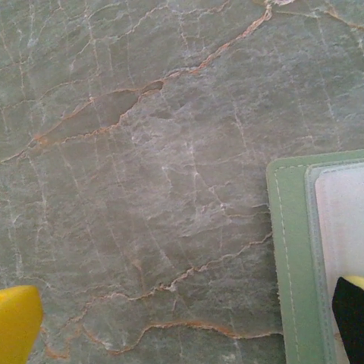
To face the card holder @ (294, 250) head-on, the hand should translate 3.8 centimeters to the right and 0.4 centimeters up.
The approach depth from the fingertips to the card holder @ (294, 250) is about 1.6 centimeters.
